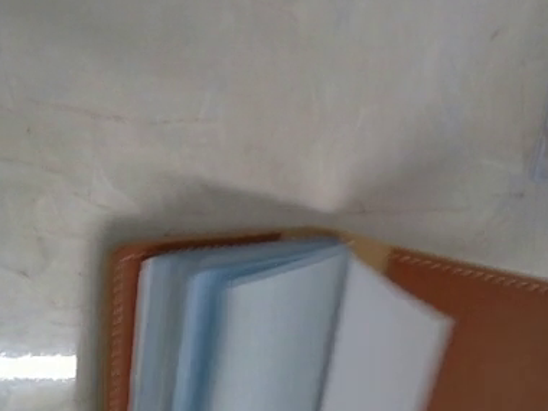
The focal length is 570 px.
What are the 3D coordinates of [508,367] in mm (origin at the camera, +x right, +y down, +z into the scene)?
(75, 52, 184)

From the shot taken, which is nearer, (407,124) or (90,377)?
(90,377)

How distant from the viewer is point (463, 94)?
0.713ft

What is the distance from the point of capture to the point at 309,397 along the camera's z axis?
17.9 cm

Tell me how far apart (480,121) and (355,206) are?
0.07 m

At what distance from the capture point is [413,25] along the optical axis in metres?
0.19

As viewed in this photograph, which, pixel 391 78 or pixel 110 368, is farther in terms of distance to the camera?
pixel 391 78

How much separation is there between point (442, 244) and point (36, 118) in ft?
0.54

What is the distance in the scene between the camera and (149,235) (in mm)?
153

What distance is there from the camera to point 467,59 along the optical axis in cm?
21.3

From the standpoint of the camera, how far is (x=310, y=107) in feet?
0.58

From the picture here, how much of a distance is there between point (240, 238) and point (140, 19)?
0.07 m

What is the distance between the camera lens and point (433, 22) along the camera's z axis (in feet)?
0.65

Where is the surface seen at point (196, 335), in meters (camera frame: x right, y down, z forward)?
(-0.020, 0.033, 0.142)

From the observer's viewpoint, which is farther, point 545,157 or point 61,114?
point 545,157

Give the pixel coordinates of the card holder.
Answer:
[346, 397]

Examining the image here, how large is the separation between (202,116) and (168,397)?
0.08 metres

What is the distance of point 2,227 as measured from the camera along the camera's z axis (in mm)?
128
